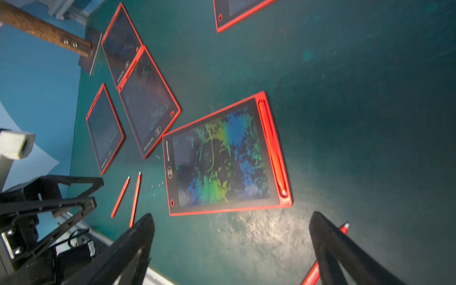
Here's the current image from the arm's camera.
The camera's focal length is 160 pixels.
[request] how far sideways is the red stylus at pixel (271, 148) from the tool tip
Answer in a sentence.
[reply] The off-center distance of the red stylus at pixel (271, 148) from the gripper centerline is 53 millimeters right.
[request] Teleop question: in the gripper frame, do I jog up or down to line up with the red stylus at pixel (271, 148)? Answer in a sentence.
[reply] To aim directly at the red stylus at pixel (271, 148), the end effector must shift, in its own frame, down.
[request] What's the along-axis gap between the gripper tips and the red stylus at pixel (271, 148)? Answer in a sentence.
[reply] Along the gripper's pointing direction, the red stylus at pixel (271, 148) lies ahead of the fingertips by 126 millimeters.
